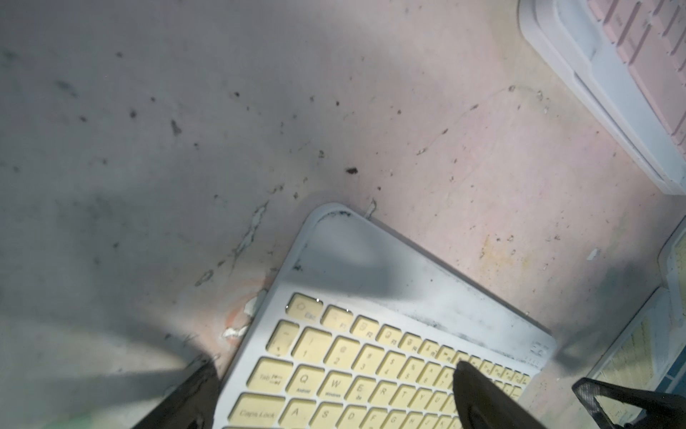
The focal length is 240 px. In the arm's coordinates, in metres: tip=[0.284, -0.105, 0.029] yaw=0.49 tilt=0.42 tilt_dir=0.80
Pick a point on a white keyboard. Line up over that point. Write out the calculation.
White keyboard: pixel (339, 362)
Where the gripper would land: (322, 336)
Error right in the image ≈ 0.008 m
Error up in the image ≈ -0.018 m
Image right, in the arm's axes = (cos(yaw), sin(yaw)) = (cos(0.49), sin(0.49)) = (0.882, 0.471)
Image up, in the arm's axes = (-sin(yaw), cos(yaw)) = (-0.471, 0.882)
Move = error right × image right + error up × image up = 0.008 × (0.882, 0.471) + (-0.018) × (-0.471, 0.882) = (0.016, -0.012) m
Target = tip + move = (0.284, -0.105) + (0.016, -0.012) = (0.300, -0.117) m
Length of the move = √(0.016² + (-0.012)²) = 0.02000 m
Lined up before the move (within 0.02 m)? 0.02000 ≥ 0.02, so no
